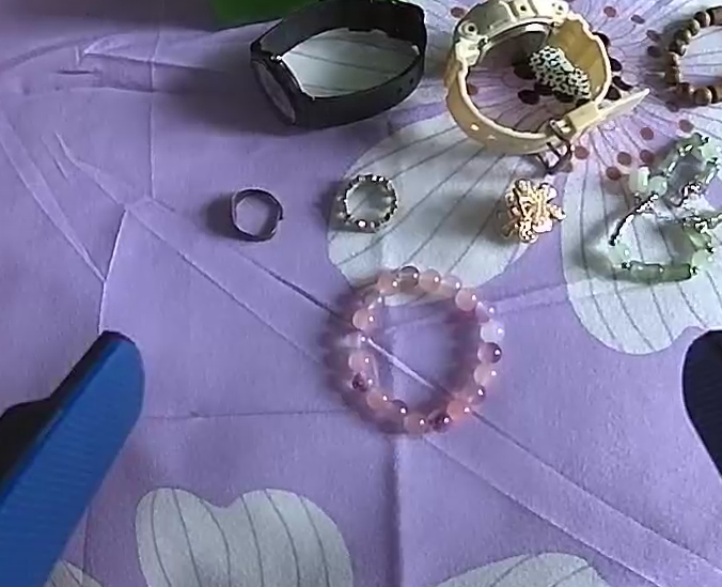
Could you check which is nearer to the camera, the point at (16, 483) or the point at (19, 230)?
The point at (16, 483) is closer to the camera.

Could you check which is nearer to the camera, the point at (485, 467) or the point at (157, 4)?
The point at (485, 467) is closer to the camera.

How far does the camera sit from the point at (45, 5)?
Roughly 0.295 m from the viewpoint.

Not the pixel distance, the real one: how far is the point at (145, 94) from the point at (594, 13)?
The distance is about 0.206 m.

